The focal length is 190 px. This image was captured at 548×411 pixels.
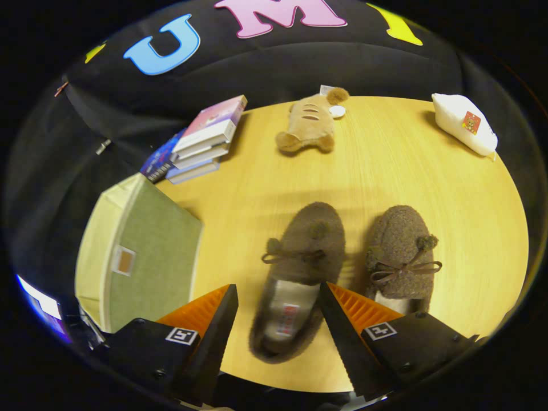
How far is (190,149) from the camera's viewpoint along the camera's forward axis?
0.40 meters

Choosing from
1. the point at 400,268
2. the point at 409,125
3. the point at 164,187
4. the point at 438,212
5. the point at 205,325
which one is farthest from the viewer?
the point at 164,187

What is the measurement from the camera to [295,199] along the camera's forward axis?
319mm

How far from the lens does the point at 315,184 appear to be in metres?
0.32

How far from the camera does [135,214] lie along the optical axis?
8.37 inches

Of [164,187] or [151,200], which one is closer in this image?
[151,200]

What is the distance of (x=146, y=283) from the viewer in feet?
0.67

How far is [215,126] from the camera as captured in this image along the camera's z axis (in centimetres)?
39.2

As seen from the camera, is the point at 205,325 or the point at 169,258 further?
the point at 169,258

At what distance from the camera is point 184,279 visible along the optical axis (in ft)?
0.92

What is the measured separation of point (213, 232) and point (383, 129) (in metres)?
0.45

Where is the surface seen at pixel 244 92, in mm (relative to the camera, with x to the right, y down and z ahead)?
(-112, -476, 564)

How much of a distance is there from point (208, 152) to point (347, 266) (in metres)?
0.39

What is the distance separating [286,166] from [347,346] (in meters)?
0.35

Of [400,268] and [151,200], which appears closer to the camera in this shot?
[400,268]

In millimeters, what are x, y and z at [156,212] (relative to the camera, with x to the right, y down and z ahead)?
(-185, 10, 253)

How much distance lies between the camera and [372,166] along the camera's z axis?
29.7 cm

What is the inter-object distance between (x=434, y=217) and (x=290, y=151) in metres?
0.32

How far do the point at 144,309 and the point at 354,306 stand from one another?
0.896 feet

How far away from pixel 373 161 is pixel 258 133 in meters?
0.32

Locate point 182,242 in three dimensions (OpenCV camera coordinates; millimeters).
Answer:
(-162, 73, 299)

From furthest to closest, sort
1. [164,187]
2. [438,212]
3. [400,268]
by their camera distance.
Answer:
1. [164,187]
2. [438,212]
3. [400,268]

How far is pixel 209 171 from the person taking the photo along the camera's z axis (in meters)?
0.45
